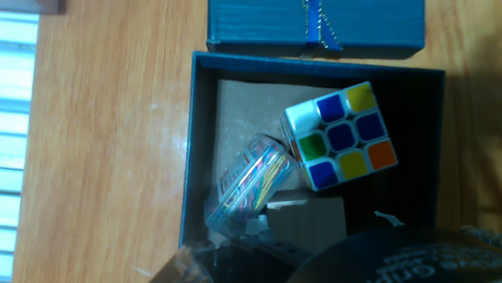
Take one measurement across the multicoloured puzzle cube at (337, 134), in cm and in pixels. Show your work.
Real size ≈ 5.4 cm
Opposite edges: (324, 96), (352, 179)
Apparent size = √((352 - 324)² + (179 - 96)²) = 88 px
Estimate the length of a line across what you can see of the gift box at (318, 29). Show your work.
Real size ≈ 14.9 cm
Opposite edges: (208, 29), (424, 29)
Apparent size = 424 - 208 = 216 px
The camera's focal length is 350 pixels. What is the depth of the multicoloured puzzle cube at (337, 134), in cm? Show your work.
Depth = focal length · real size / apparent size = 350 · 5.4 / 88 = 21.5 cm
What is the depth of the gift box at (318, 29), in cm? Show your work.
Depth = focal length · real size / apparent size = 350 · 14.9 / 216 = 24.1 cm
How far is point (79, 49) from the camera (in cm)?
27.7
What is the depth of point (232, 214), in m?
0.224
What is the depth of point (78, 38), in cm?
27.8
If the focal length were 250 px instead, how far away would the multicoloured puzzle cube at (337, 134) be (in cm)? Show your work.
Depth = focal length · real size / apparent size = 250 · 5.4 / 88 = 15.3 cm
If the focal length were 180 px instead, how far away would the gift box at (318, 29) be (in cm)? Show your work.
Depth = focal length · real size / apparent size = 180 · 14.9 / 216 = 12.4 cm
